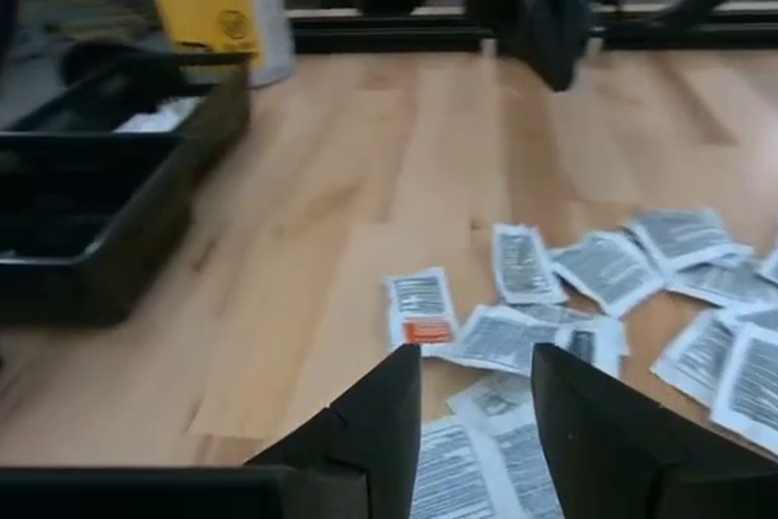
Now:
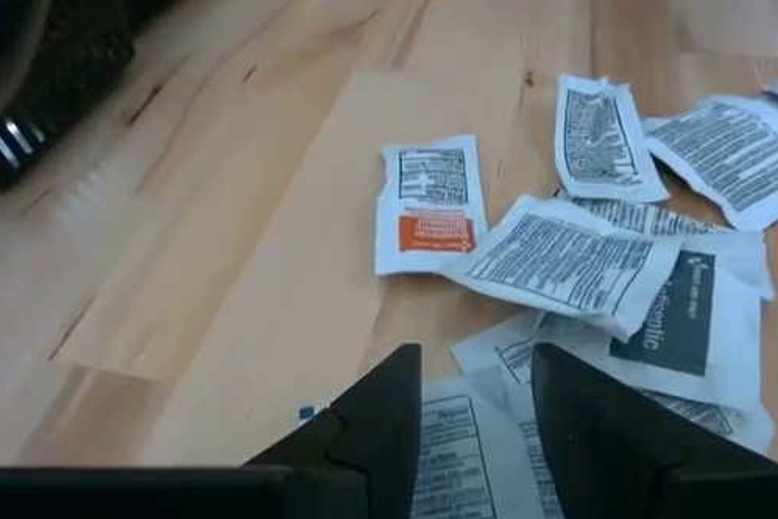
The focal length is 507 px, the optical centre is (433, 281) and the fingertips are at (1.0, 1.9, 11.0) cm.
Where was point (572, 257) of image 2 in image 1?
[513, 340]
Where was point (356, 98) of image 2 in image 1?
[358, 245]
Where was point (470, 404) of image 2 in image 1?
[463, 429]
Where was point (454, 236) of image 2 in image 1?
[439, 333]
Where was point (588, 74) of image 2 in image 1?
[511, 221]
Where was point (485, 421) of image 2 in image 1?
[473, 438]
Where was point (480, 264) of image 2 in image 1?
[459, 348]
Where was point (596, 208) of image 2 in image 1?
[524, 309]
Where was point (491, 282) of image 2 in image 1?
[467, 358]
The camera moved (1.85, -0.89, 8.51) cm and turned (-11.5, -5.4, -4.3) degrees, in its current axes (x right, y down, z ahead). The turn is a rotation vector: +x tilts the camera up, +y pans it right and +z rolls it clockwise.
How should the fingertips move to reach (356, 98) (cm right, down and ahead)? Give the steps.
Same point in image 1: (358, 245)
Lens distortion: small
Without the rotation = (358, 245) rotated by (11.5, 5.4, 4.3) degrees = (411, 137)
Shift in x = 411 − 356 = 55 px
Pixels from centre = 411 − 433 = -22 px
Depth = (focal length × move right − pixels from centre × move ahead) / shift = (507 × 1.85 − (-22) × 8.51) / 55 = (937.95 − (-187.22)) / 55 = 1125.17 / 55 = 20.5 cm
Right of the camera = (x − centre x) × depth / focal length = (356 − 433) × 20.5 / 507 = -3.1 cm
Down from the camera = (y − centre y) × depth / focal length = (98 − 281) × 20.5 / 507 = -7.4 cm
Offset = (right, down, depth) − fingertips = (-3.1, -7.4, 20.5) − (1.0, 1.9, 11.0) = (-4.1, -9.3, 9.5) cm
Would the fingertips close on that exact spot? no
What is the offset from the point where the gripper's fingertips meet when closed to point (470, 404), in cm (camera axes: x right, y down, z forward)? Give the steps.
Same point in image 1: (463, 429)
Lens distortion: small
Without the rotation = (463, 429) rotated by (11.5, 5.4, 4.3) degrees = (502, 328)
Shift in y = 328 − 404 = -76 px
Pixels from centre = 328 − 281 = 47 px
Depth = (focal length × move down − pixels from centre × move ahead) / shift = (507 × (-0.89) − 47 × 8.51) / (-76) = (-451.23 − 399.97) / (-76) = -851.2 / (-76) = 11.2 cm
Right of the camera = (x − centre x) × depth / focal length = (470 − 433) × 11.2 / 507 = 0.8 cm
Down from the camera = (y − centre y) × depth / focal length = (404 − 281) × 11.2 / 507 = 2.7 cm
Offset = (right, down, depth) − fingertips = (0.8, 2.7, 11.2) − (1.0, 1.9, 11.0) = (-0.2, 0.8, 0.2) cm
Would the fingertips close on that exact spot? yes
